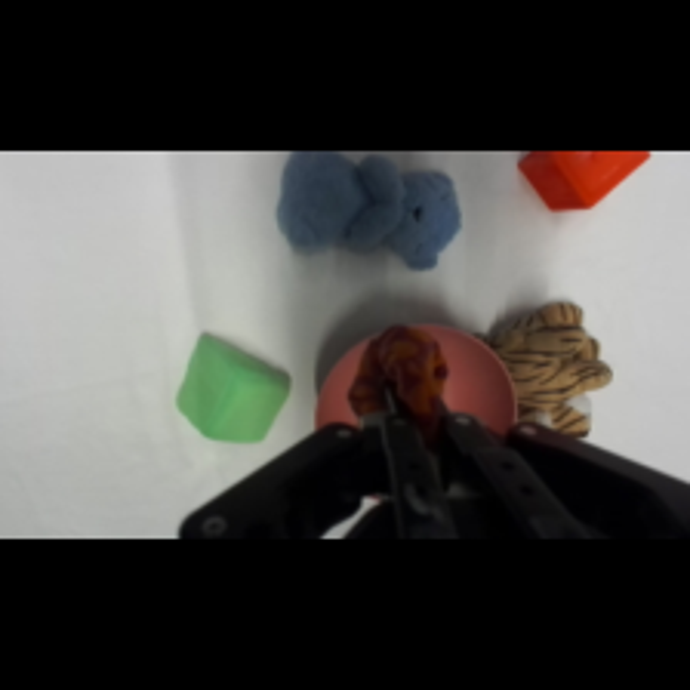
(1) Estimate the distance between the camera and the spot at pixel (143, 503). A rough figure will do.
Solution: Approximately 41 cm.
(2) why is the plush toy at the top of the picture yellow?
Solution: it's not yellow, it's blue
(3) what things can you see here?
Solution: green block, blue plush toy, red block, striped plush toy, pink bowl, brownish-orange toy, black gripper
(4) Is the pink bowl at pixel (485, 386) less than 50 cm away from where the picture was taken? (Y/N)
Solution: Y
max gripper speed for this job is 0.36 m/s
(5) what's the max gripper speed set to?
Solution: 0.36 m/s
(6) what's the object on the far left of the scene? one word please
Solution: block
